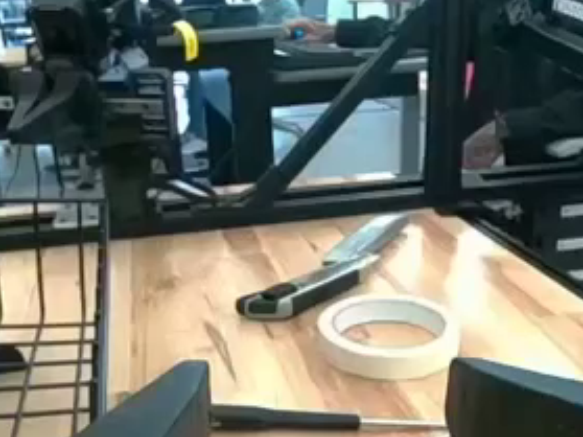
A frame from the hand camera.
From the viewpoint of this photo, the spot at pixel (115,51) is 59.5 centimeters away.
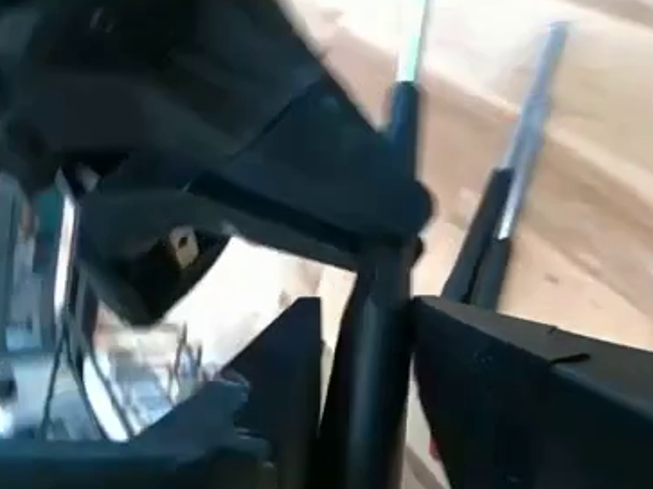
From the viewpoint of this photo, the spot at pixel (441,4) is 26.9 centimeters away.
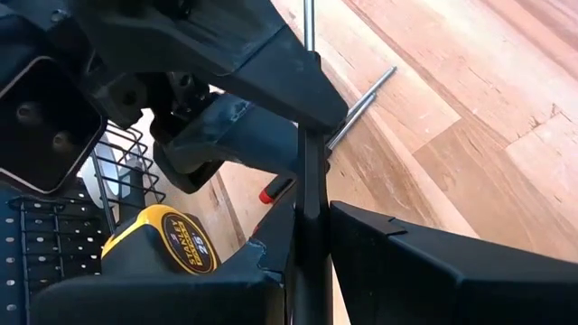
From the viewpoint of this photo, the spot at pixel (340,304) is 23.5 centimeters away.
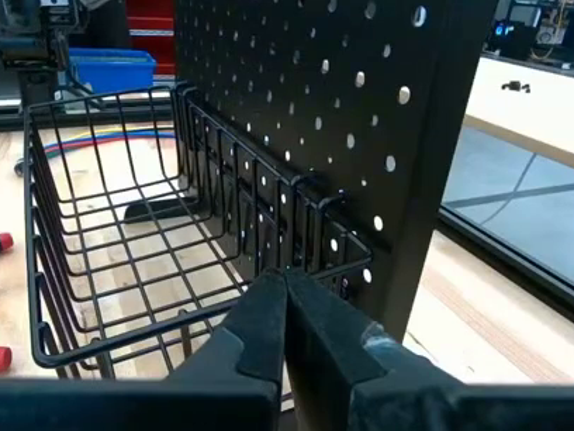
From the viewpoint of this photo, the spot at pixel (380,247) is 18.9 centimeters away.
